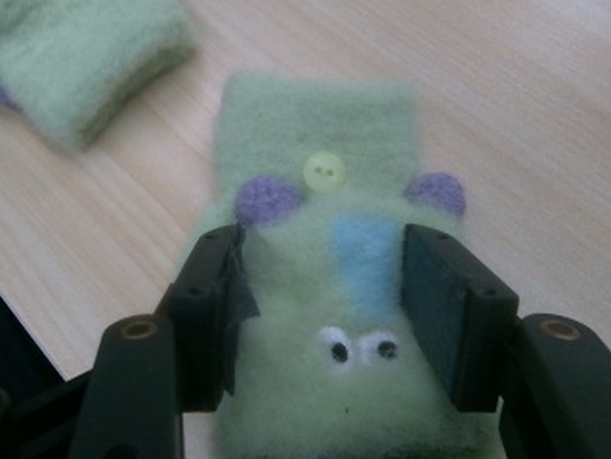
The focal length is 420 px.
Which one's further back, the spot at (375, 115) or the spot at (319, 272)? Answer: the spot at (375, 115)
How far into the scene is the spot at (279, 364), counting from the camera (centimeters)? Answer: ~8.1 cm
the depth at the spot at (589, 182) (centimeters)? Answer: ~12.5 cm
Work out how far the spot at (279, 125) is from the camera's viewpoint. I need it in centimeters. Answer: ~10.4 cm
Need depth of the spot at (453, 280) from the camera. I need it in centimeters. Answer: ~7.4 cm
How far is the spot at (81, 37) from where the picture was taken (centimeters)? Answer: ~12.6 cm
